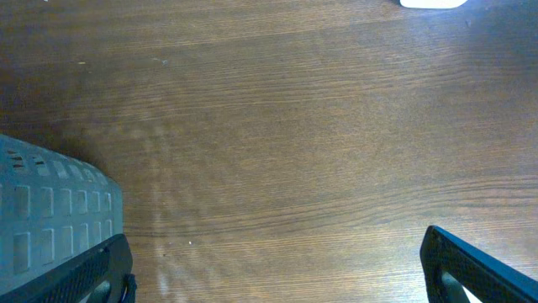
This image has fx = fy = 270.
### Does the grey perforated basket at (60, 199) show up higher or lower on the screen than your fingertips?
Higher

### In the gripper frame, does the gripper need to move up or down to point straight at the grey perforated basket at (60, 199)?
Down

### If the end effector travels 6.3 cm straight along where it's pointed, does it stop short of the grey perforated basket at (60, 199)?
Yep

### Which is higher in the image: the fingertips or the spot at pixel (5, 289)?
The fingertips

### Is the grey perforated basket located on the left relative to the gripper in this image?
Yep

